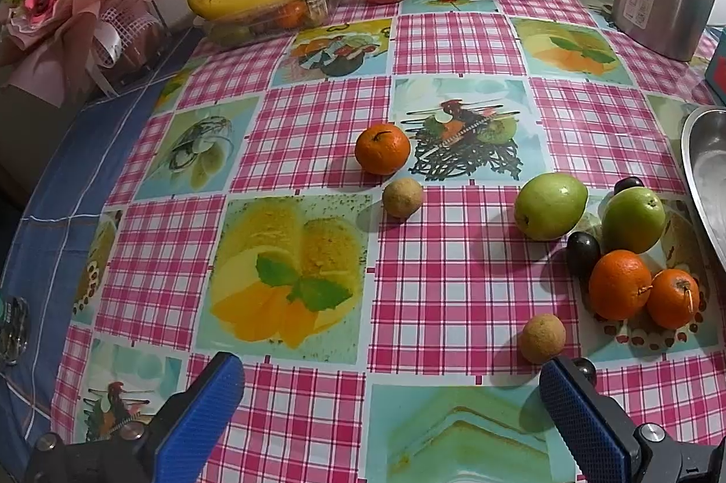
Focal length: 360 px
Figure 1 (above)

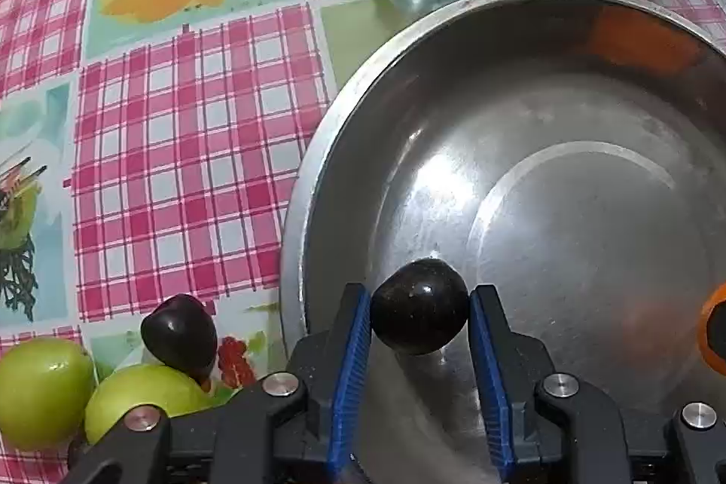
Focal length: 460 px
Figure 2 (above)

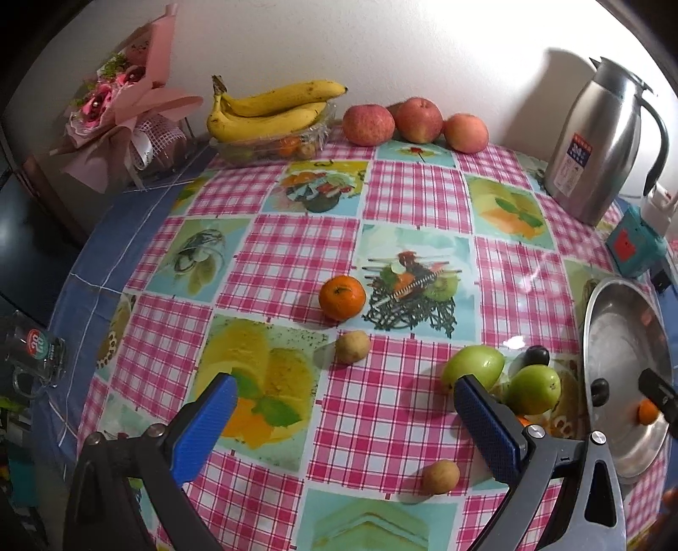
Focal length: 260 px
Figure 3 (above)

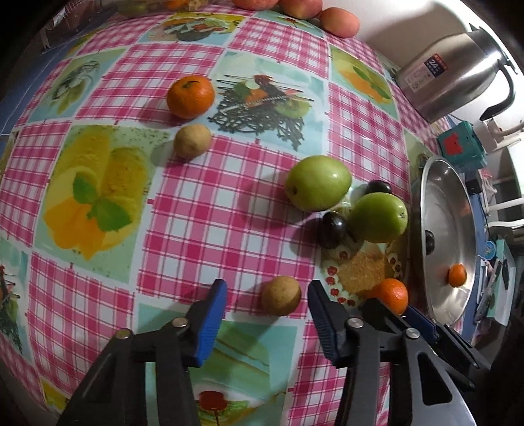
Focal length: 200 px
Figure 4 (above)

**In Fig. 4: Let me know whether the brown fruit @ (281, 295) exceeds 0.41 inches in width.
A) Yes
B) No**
A)

